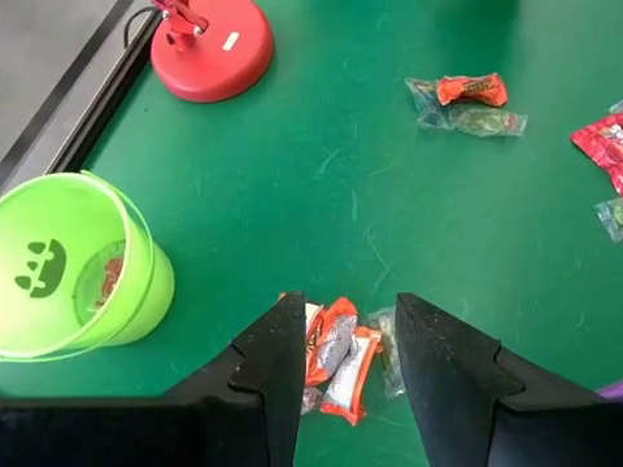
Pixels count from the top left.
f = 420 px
Depth check: which is nearer the camera, the spot at pixel <489, 432> or the spot at pixel <270, 244>? Reply in plain English. The spot at pixel <489, 432>.
am i right that the spot at pixel <188, 30> is further from camera than the spot at pixel <531, 397>
Answer yes or no. Yes
Depth estimate for the spot at pixel <354, 348>, please. Measure in centimeters. Roughly is fine. Reply in plain English. The spot at pixel <354, 348> sits about 37 cm away.
Would the spot at pixel <142, 243> be farther from the viewpoint than the spot at pixel <160, 309>? Answer yes or no. No
